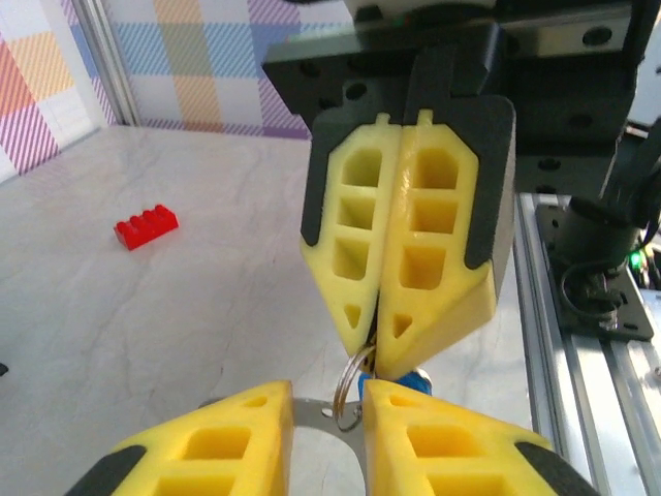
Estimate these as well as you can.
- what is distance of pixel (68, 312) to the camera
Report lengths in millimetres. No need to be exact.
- Depth: 387 mm.
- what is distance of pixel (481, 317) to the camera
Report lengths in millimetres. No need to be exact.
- Depth: 104 mm.
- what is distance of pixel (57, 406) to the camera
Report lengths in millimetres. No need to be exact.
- Depth: 309 mm.
